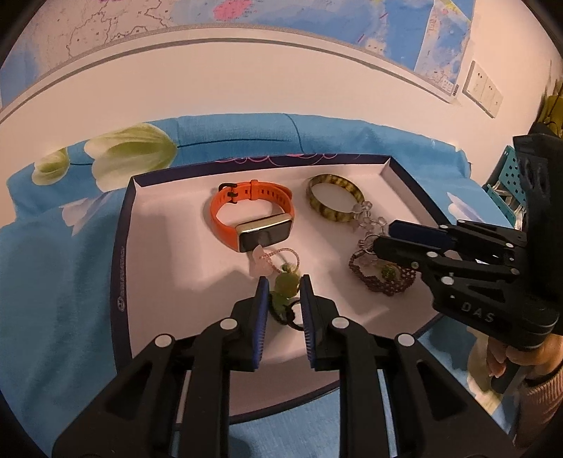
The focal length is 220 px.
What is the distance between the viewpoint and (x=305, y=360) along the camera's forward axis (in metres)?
0.115

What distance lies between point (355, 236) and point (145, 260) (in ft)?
0.572

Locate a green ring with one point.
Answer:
(286, 283)

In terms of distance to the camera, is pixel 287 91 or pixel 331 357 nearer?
pixel 331 357

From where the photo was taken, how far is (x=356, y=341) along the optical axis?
67 millimetres

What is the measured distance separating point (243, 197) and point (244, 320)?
12.2 centimetres

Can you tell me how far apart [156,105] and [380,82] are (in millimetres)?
300

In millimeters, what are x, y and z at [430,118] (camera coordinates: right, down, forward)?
(284, -210, 308)

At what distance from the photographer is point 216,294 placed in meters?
0.133

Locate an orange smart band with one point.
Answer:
(252, 215)

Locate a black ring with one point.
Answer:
[291, 318]

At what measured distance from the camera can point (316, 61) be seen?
203 mm

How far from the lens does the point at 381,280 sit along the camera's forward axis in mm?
157

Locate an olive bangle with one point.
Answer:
[333,202]

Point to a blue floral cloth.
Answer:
[52, 267]

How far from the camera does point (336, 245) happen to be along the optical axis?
0.579ft

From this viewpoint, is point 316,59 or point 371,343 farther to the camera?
point 316,59

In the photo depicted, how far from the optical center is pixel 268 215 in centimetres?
18.4

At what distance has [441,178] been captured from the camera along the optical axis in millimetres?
328

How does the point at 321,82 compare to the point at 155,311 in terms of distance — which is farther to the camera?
the point at 321,82

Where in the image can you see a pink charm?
(262, 264)

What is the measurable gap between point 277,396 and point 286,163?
19.3 centimetres

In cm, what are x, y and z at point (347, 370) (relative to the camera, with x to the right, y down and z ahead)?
(2.0, 4.5, 5.5)
